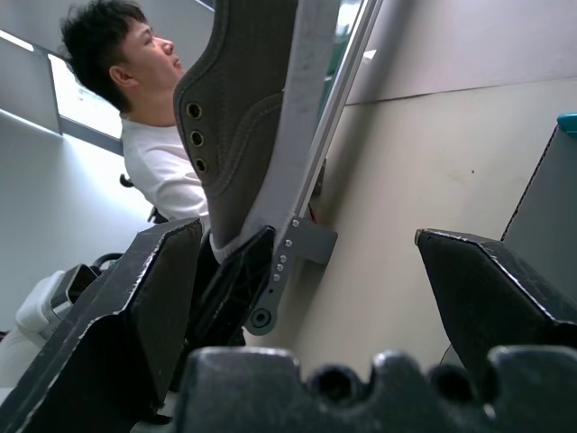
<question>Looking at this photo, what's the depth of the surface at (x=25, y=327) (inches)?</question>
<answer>11.6 in</answer>
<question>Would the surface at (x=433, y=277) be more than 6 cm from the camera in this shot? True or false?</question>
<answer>true</answer>
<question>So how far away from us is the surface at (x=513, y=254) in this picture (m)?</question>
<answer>0.074 m</answer>
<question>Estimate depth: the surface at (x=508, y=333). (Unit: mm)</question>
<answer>66 mm</answer>
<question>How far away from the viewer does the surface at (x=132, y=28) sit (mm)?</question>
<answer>845 mm</answer>
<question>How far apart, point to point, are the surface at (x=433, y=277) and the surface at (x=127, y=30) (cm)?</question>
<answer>96.3 cm</answer>
